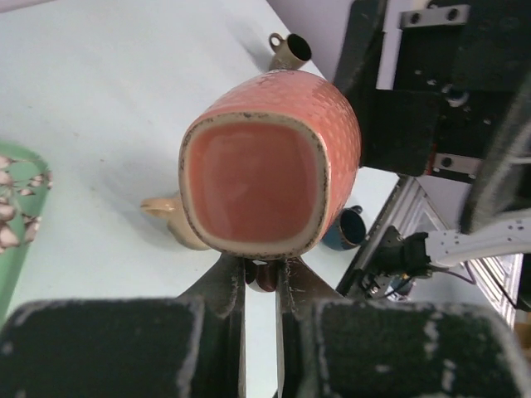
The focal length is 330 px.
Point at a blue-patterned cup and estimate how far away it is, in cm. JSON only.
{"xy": [345, 234], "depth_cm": 65.0}
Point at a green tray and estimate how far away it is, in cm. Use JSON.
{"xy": [25, 173], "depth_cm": 41.8}
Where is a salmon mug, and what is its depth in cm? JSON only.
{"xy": [270, 157], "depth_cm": 8.9}
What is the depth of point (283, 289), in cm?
8.5
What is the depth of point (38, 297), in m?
0.391
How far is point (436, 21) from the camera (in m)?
0.179
